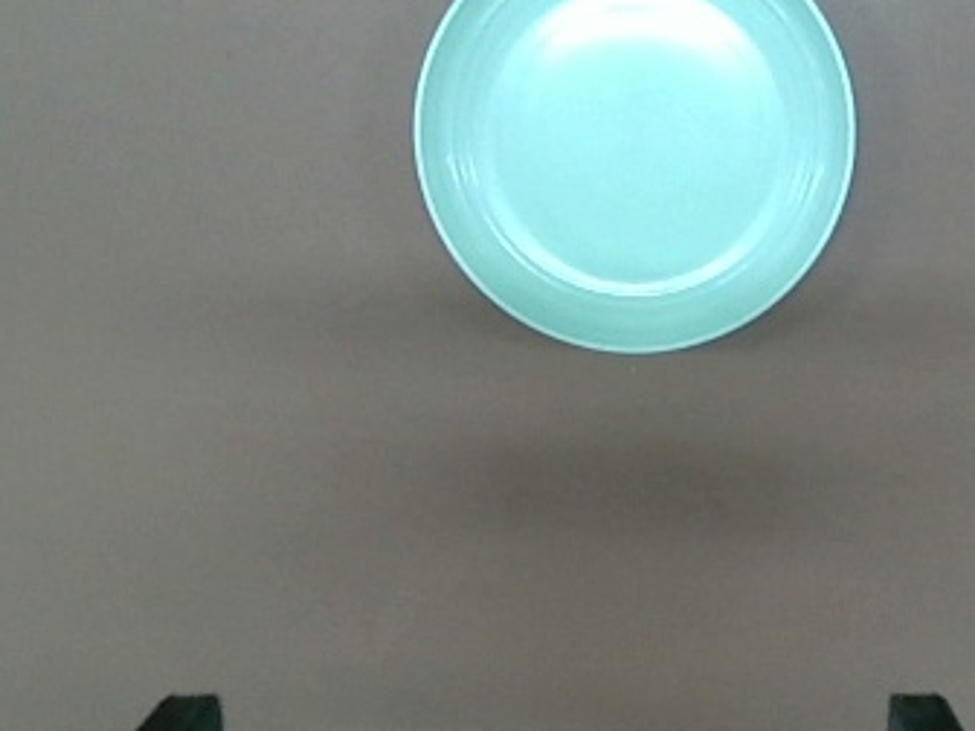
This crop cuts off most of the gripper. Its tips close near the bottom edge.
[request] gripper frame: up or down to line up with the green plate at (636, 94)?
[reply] up
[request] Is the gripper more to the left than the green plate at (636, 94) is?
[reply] yep
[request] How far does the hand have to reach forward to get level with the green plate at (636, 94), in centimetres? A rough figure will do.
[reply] ~37 centimetres
